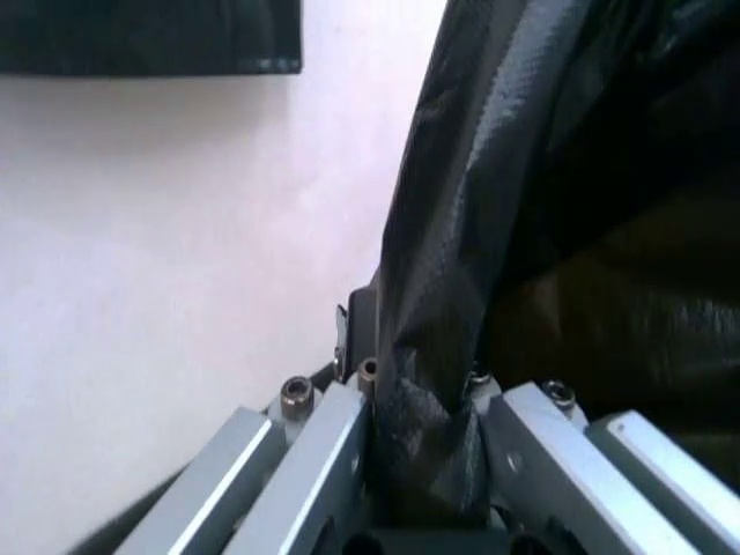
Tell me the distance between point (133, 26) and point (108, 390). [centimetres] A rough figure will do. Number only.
26

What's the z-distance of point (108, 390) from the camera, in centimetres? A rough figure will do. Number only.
38

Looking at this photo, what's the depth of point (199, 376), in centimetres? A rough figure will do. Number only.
46

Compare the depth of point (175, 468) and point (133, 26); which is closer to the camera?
point (133, 26)

